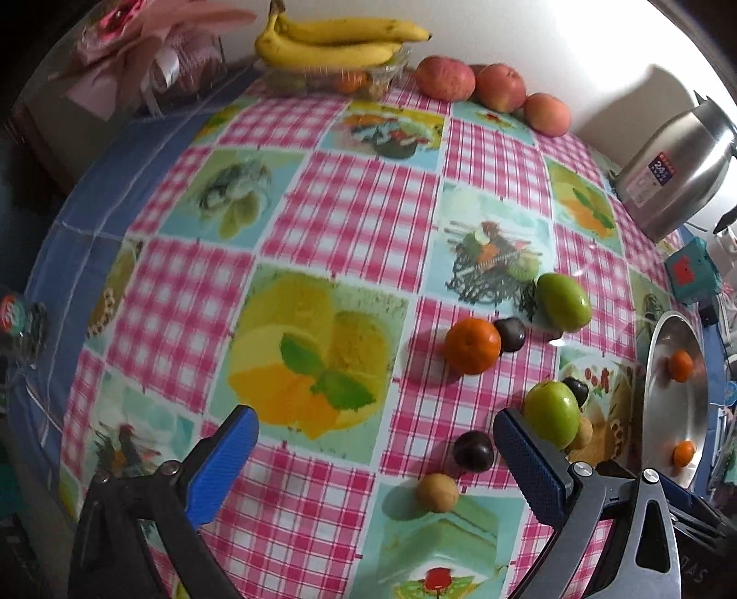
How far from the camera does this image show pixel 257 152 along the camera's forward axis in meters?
0.232

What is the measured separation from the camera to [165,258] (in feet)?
0.637

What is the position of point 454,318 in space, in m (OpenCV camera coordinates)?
(0.058, -0.004, 0.198)

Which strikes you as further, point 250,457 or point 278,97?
point 278,97

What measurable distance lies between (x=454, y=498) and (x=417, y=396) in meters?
0.072

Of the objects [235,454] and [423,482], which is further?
[423,482]

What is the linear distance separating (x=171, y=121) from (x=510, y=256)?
489 mm

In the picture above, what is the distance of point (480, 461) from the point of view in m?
0.148

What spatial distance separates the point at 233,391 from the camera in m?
0.172

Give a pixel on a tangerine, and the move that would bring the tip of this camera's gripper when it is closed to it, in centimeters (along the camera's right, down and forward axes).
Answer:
(473, 346), offset (6.0, -2.2, 3.2)

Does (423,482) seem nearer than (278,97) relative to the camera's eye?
Yes

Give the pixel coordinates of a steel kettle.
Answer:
(677, 170)

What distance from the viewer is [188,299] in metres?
0.187

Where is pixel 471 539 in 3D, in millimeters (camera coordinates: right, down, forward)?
(69, 152, 149)

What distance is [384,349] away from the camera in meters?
0.188

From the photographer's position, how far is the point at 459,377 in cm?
18.6

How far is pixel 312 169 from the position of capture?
228mm

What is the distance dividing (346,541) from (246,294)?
7.35 inches

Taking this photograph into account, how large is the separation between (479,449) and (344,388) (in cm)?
9.3
